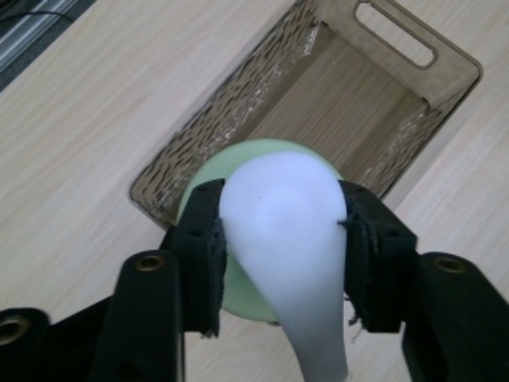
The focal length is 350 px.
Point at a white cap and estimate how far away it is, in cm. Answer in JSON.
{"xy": [285, 231], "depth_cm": 9.2}
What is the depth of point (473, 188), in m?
0.337
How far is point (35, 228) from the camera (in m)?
0.336
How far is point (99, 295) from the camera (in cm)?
32.6
